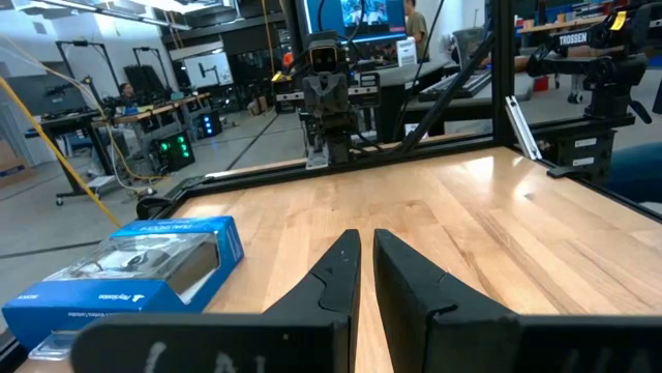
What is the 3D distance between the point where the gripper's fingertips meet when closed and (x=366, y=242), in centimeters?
35.6

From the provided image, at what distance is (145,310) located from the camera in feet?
0.994

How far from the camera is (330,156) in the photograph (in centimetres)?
77.4

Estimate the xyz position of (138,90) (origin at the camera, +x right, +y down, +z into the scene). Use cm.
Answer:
(-297.8, -150.2, 505.4)

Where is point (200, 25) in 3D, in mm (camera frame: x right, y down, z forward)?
(-2303, -2823, 5725)

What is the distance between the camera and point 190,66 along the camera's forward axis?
5.840 m

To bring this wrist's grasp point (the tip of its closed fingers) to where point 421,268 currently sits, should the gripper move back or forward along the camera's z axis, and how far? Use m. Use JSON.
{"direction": "back", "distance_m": 0.034}

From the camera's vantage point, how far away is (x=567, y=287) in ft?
1.037

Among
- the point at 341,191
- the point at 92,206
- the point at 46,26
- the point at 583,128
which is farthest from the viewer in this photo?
the point at 46,26

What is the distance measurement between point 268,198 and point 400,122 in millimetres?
553

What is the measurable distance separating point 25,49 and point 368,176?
611.5cm

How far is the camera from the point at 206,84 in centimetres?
597.3

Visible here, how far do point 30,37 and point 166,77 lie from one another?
172.5 cm

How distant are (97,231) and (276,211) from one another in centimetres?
326.6

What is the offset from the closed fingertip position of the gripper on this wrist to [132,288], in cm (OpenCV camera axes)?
(-20.7, 7.8, 21.7)

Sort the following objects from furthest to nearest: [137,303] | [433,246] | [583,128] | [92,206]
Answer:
1. [92,206]
2. [583,128]
3. [433,246]
4. [137,303]

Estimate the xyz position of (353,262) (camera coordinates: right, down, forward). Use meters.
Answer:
(0.005, 0.017, 0.080)

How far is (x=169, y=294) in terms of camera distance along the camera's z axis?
13.17 inches

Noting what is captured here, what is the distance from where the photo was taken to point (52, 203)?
4310 millimetres

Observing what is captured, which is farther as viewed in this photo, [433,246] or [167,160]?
[167,160]

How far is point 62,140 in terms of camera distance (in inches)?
163.73

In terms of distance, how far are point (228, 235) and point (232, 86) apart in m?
6.268

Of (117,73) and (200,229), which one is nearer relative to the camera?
(200,229)

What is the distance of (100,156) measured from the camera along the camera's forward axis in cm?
443.2

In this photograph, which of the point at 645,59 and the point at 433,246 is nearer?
the point at 433,246

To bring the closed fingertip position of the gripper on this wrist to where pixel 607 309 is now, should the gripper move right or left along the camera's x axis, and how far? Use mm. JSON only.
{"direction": "right", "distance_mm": 226}

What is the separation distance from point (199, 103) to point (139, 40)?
132.7 centimetres
